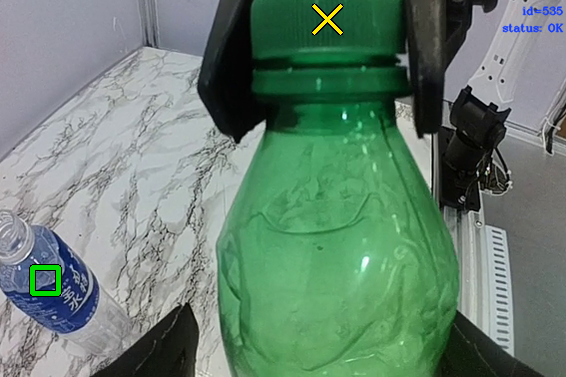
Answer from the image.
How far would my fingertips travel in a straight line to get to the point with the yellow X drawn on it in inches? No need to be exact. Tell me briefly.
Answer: About 3 in straight-line.
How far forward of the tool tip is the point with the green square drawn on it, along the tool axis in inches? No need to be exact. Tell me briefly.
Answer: I'd say 2 in.
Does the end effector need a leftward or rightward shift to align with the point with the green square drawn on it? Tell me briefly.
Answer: My answer: left.
